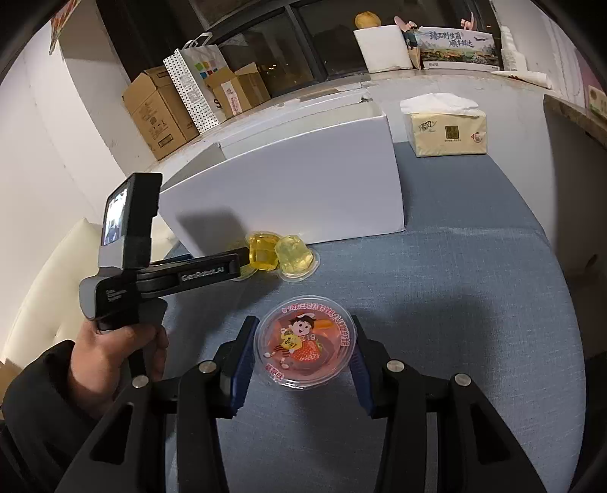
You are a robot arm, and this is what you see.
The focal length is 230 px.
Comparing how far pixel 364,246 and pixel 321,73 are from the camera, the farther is pixel 321,73.
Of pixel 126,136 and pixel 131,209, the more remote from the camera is pixel 126,136.
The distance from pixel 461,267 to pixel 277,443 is 20.1 cm.
